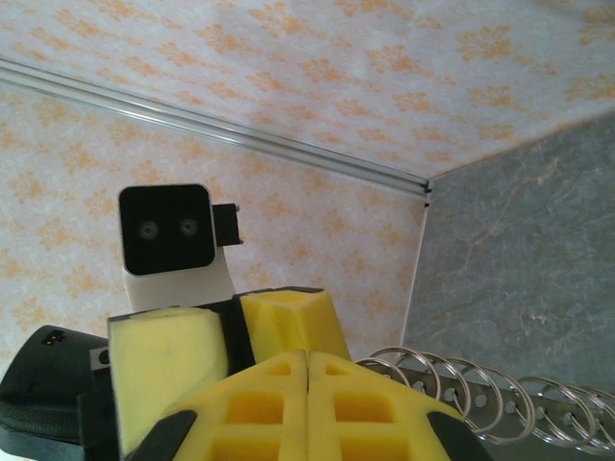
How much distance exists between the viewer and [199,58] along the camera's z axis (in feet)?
1.60

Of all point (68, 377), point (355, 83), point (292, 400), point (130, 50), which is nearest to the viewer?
point (292, 400)

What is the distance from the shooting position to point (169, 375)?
0.10 m

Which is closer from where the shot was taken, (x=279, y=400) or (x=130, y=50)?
(x=279, y=400)

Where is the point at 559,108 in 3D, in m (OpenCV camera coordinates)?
(0.273, -0.131, 0.408)

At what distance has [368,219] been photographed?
77.6cm

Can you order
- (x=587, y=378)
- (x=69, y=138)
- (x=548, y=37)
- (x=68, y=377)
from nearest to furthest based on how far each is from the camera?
(x=68, y=377), (x=548, y=37), (x=587, y=378), (x=69, y=138)

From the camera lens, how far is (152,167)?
0.70 meters

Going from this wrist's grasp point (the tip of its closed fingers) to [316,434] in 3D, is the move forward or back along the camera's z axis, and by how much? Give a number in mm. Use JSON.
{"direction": "back", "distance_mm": 36}

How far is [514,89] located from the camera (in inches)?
15.61

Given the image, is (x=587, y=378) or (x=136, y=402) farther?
(x=587, y=378)

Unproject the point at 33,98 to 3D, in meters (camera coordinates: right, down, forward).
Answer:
(-0.495, -0.229, 0.661)

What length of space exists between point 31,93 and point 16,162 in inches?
4.97

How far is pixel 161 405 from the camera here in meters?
0.09

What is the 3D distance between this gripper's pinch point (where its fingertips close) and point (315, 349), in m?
0.009

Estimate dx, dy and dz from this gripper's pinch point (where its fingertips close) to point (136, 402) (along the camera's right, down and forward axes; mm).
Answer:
(-45, 10, 3)

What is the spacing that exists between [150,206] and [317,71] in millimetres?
344

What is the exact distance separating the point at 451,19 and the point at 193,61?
33.3 centimetres

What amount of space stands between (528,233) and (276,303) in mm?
424

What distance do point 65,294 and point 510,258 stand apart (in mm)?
714

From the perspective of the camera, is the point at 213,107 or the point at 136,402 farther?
the point at 213,107

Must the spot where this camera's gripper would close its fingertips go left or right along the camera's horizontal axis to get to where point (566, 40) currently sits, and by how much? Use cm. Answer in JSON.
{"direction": "right", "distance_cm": 21.3}

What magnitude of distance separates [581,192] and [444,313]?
266mm

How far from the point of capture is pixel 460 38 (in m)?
0.34

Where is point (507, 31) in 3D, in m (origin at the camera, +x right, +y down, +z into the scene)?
(0.167, -0.167, 0.317)

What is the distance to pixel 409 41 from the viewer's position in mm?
360

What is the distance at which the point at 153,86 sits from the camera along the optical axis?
0.61 meters
